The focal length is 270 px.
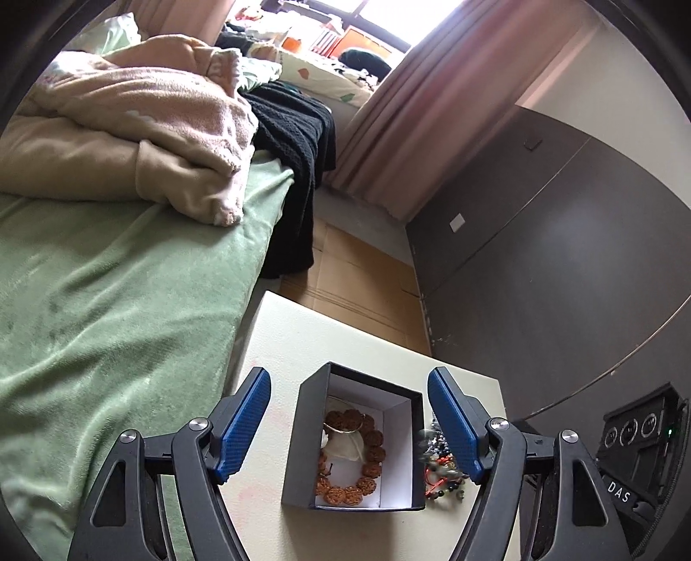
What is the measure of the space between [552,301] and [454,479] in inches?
27.50

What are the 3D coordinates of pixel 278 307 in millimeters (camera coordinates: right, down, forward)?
(-72, 8, 274)

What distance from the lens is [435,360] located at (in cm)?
36.3

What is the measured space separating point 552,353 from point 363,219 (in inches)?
46.63

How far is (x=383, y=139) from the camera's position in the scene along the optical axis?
3.971 feet

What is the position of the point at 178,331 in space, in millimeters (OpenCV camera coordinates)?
(-149, 28, 198)

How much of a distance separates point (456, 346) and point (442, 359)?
83 millimetres

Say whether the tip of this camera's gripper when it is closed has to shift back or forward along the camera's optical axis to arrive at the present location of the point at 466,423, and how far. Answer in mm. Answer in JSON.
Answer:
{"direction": "back", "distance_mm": 53}

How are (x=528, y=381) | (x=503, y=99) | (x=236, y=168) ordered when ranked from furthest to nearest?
(x=503, y=99)
(x=528, y=381)
(x=236, y=168)

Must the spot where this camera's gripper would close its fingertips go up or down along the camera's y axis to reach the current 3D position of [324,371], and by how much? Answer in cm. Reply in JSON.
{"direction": "down", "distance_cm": 2.0}

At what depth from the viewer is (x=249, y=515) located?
0.139m

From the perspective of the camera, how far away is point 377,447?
0.221 m

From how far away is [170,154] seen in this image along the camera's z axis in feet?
0.736

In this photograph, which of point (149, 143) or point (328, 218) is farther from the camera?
point (328, 218)

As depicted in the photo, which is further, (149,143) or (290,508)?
(149,143)

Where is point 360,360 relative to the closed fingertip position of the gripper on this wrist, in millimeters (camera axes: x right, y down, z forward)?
(15, 33, 162)

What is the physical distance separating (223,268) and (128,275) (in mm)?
109

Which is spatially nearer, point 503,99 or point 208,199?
point 208,199

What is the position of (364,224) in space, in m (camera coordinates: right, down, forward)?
(0.095, -0.420, 1.443)

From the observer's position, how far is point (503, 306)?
0.831m

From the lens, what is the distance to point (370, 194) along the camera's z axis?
1.486m

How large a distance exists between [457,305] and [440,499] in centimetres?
92.0

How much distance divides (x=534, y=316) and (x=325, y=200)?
1155 millimetres

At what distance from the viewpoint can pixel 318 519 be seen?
162mm

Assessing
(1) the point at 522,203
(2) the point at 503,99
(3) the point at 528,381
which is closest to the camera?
(3) the point at 528,381

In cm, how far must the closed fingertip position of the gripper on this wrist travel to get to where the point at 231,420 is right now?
6.6

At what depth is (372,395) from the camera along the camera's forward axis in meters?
0.233
